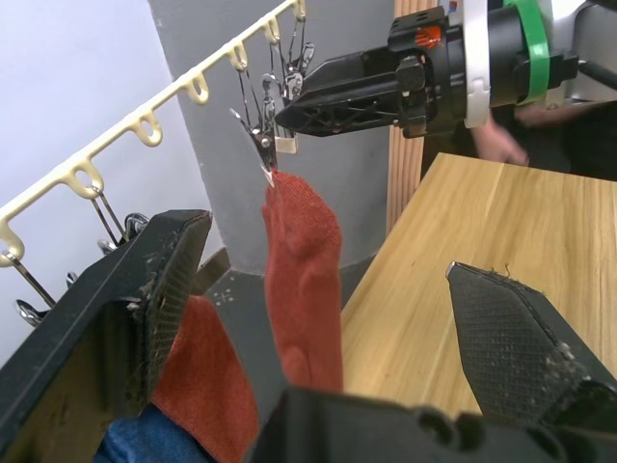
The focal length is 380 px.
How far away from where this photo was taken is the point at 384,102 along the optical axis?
191mm

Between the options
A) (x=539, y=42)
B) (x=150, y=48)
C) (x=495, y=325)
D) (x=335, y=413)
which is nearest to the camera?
(x=335, y=413)

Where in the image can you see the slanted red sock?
(304, 280)

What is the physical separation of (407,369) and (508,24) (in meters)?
0.289

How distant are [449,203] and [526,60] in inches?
13.19

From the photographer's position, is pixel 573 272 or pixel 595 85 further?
pixel 573 272

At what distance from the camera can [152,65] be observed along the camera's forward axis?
2.771 ft

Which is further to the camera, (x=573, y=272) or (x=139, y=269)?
(x=573, y=272)

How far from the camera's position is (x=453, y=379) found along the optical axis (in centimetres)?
33.6

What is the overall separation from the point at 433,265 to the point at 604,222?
0.631ft

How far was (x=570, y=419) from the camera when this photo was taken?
0.064m

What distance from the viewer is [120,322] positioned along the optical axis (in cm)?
6.4

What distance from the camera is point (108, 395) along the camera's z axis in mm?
65

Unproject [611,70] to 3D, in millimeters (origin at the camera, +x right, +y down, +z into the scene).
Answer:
(134, -70, 165)

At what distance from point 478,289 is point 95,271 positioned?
0.084 m

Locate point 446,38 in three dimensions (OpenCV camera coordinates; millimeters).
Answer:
(67, -92, 181)

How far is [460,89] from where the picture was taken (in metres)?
0.186

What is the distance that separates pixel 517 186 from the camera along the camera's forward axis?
48.7 cm
